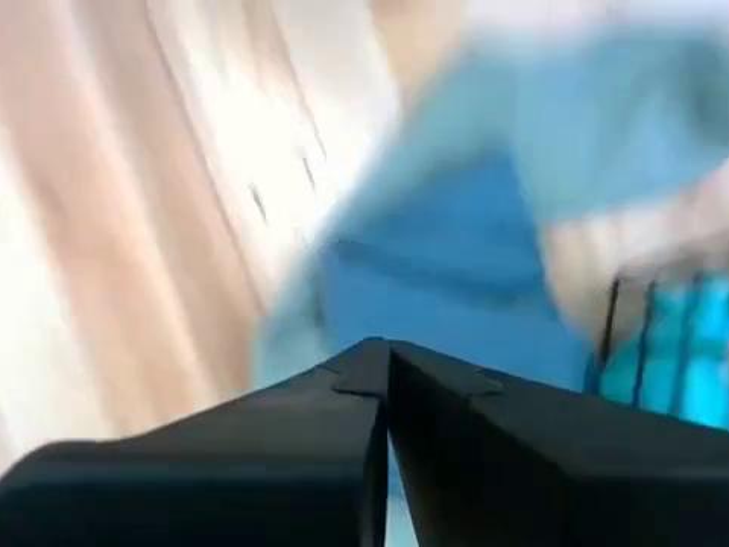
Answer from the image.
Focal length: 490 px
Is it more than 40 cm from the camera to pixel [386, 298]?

no

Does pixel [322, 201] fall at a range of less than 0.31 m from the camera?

yes

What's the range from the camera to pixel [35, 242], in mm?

204 mm

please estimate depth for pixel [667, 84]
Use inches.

9.7 in

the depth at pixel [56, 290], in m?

0.204 m

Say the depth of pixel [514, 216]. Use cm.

22.2 cm

